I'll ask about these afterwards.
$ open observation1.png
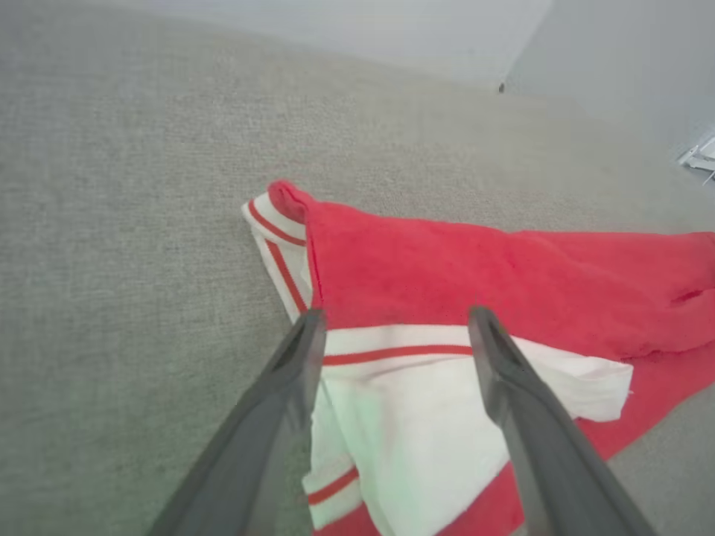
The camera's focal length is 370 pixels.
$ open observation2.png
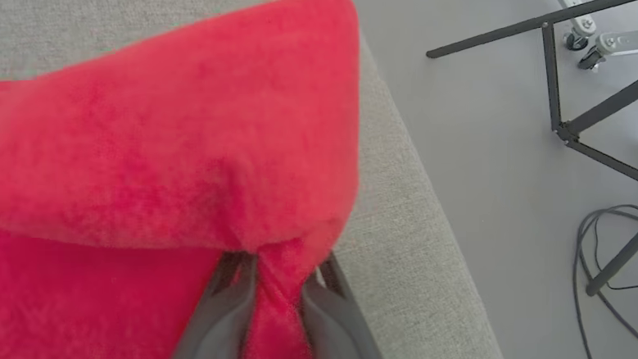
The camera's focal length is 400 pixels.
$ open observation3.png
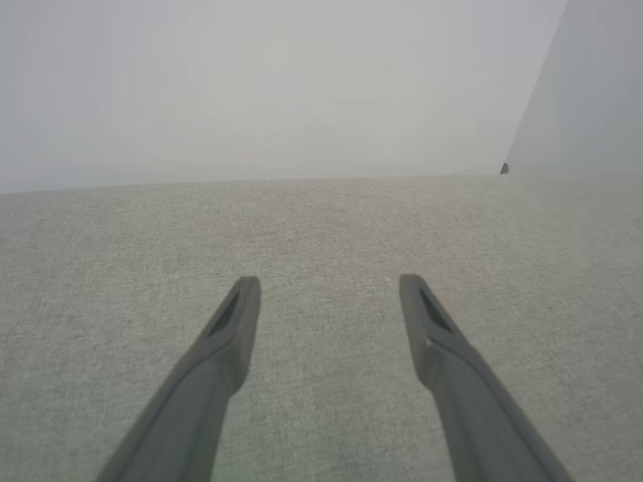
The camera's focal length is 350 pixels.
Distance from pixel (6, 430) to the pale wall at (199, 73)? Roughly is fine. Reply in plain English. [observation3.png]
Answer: Around 18 inches.
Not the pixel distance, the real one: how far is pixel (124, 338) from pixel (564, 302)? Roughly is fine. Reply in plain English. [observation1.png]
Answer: Straight line: 8 inches.
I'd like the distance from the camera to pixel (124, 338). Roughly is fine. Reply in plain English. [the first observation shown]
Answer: Estimated at 6 inches.
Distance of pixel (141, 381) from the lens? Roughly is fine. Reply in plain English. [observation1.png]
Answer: I'd say 5 inches.
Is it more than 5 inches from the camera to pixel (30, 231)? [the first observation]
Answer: Yes.
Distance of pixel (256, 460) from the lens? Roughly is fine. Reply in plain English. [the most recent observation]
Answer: Approximately 6 inches.
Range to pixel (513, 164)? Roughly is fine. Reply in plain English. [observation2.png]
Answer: It's 34 inches away.
